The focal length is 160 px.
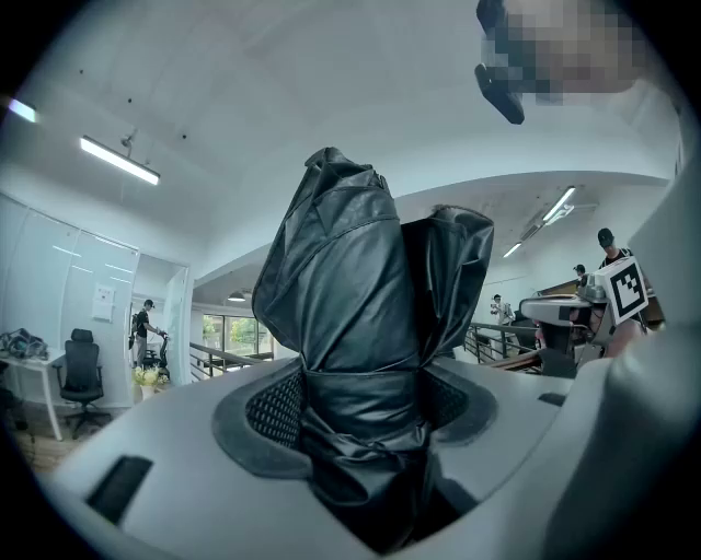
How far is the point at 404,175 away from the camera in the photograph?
1141 millimetres

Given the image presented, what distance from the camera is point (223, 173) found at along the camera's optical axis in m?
2.077

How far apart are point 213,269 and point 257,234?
1.296 meters

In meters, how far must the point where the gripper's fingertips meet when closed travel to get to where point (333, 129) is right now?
2.481

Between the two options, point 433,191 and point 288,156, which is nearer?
point 433,191

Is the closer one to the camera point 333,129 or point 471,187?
point 471,187

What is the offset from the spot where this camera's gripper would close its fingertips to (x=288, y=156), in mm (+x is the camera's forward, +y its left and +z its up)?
(1855, 910, 1776)

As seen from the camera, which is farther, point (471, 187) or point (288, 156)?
point (288, 156)

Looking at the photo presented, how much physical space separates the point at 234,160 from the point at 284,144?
0.849 metres

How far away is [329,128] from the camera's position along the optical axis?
1695 millimetres

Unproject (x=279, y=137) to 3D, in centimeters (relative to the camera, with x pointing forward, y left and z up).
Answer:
(177.7, 100.0, 195.3)

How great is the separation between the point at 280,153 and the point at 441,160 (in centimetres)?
220.6

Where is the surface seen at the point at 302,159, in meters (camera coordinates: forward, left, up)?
(1.799, 0.626, 1.514)

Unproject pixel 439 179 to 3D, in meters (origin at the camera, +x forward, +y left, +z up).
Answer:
(1.014, -0.635, 0.709)

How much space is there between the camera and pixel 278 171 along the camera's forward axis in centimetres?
199.7

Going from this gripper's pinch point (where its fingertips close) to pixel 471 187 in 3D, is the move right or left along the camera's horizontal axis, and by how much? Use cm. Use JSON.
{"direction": "right", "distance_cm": 87.2}

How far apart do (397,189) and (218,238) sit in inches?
117.99

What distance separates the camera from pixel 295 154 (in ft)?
6.264

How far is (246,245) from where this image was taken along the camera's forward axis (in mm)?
1871

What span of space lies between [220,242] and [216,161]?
1339mm

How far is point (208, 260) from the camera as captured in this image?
2.452 meters

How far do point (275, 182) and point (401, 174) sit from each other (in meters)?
1.702

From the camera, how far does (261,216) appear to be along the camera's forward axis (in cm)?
189.1

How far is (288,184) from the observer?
1784 millimetres
